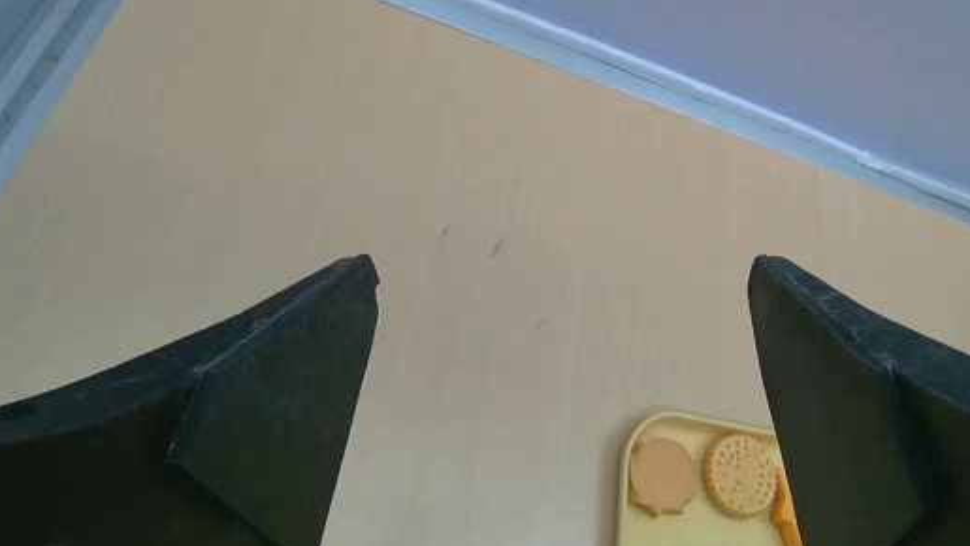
> From fingertips to the tray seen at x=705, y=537, what's the distance?
[1] 0.335 metres [2] 0.636 metres [3] 0.092 metres [4] 0.176 metres
[1] 0.335 metres
> From fingertips to the tan cookie seen at x=739, y=465, what's the distance?
[1] 0.340 metres [2] 0.748 metres
[1] 0.340 metres
